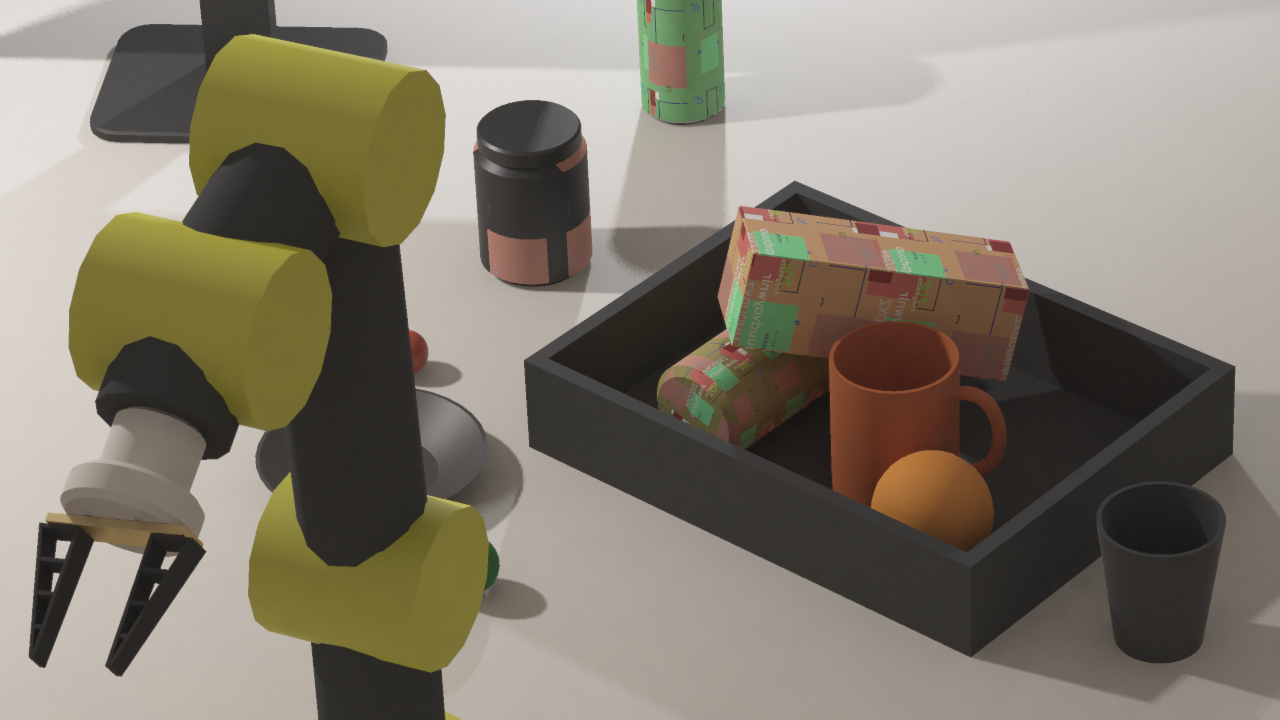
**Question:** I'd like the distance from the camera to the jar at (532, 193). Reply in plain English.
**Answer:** About 12.4 ft from the camera.

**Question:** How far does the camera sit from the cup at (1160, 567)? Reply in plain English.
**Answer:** It's roughly 11.1 ft from the lens.

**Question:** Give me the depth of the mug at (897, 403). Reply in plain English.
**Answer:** It's roughly 11.5 ft from the lens.

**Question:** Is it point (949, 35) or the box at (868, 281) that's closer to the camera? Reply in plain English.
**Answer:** The box at (868, 281), by the look of it.

